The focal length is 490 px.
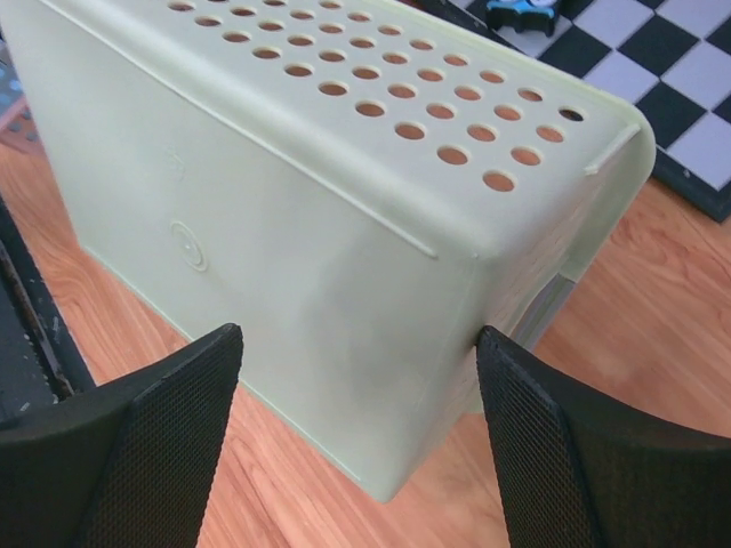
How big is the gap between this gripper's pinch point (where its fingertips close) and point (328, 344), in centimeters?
3.3

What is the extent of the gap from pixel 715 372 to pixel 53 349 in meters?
0.49

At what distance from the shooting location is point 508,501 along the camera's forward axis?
11.2 cm

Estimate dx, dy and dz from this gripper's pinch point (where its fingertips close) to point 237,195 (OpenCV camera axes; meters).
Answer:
(-0.041, -0.045, 0.019)

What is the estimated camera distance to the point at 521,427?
0.10 m

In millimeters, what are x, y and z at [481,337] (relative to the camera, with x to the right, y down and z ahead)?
(33, 18, 139)

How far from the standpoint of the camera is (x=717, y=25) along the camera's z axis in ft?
0.98

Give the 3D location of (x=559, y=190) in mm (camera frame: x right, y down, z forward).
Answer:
(54, -23, 136)

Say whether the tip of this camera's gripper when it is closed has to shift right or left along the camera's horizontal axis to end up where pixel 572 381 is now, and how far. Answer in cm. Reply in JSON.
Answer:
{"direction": "right", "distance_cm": 4.4}

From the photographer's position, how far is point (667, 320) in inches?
11.14

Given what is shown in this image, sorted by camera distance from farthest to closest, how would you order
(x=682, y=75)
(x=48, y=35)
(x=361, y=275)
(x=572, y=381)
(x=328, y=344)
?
(x=682, y=75) → (x=48, y=35) → (x=328, y=344) → (x=361, y=275) → (x=572, y=381)

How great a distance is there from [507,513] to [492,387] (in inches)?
1.16

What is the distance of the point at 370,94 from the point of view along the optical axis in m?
0.15

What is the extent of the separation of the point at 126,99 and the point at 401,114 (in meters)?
0.11

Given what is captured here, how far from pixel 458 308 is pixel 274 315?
8.7 centimetres

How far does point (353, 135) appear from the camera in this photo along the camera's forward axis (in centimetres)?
13.8

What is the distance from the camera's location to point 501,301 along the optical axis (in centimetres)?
14.3

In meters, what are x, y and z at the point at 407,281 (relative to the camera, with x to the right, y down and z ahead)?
(0.012, 0.002, 0.139)

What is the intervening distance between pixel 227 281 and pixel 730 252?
284mm

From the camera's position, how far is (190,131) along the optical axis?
16.7 cm

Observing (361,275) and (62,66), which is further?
(62,66)

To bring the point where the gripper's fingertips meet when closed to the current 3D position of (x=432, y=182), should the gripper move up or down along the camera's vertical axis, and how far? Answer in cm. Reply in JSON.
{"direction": "up", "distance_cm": 4.3}

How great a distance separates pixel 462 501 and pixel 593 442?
251 mm

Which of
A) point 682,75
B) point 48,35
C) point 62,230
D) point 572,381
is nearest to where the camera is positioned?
point 572,381

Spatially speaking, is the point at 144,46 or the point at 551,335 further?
the point at 551,335

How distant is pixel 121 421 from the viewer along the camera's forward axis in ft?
0.27

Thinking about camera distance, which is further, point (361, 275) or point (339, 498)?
point (339, 498)
